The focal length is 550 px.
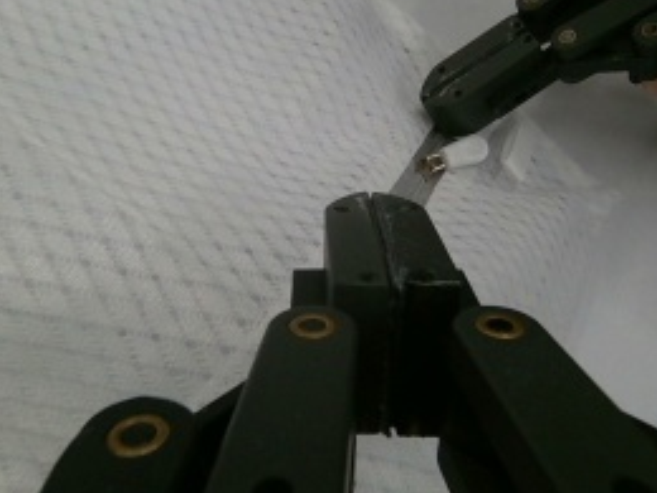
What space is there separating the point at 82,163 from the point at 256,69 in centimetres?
6.6

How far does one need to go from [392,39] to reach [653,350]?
0.494 feet

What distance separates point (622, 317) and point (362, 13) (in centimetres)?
15.0

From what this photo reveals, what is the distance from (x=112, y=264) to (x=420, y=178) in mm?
104

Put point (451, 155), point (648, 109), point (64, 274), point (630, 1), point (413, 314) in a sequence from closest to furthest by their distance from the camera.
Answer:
point (413, 314) < point (64, 274) < point (630, 1) < point (451, 155) < point (648, 109)

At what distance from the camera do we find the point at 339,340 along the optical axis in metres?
0.072

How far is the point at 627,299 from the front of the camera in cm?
20.7

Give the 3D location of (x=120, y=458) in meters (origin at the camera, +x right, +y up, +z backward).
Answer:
(-0.021, -0.021, -0.055)

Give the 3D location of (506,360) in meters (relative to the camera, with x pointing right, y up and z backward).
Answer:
(0.021, -0.014, -0.067)

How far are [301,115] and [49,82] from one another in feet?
0.252

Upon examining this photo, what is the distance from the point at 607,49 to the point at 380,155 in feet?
0.249

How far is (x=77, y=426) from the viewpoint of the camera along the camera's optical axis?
12.5cm

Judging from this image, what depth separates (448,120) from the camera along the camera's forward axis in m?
0.187

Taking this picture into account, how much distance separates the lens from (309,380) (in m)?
0.064

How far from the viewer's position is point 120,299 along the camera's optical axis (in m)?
0.139

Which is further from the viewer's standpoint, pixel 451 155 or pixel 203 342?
pixel 451 155

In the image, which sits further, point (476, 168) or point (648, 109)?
point (648, 109)

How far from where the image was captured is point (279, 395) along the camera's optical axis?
0.202ft

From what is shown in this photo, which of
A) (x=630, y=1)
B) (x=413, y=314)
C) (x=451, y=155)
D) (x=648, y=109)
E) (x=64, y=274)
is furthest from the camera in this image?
(x=648, y=109)

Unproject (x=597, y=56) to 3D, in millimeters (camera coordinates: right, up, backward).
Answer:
(82, 58, -167)

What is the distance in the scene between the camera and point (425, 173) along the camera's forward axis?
191 mm

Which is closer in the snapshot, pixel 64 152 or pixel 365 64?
pixel 64 152

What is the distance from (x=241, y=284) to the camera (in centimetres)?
15.3
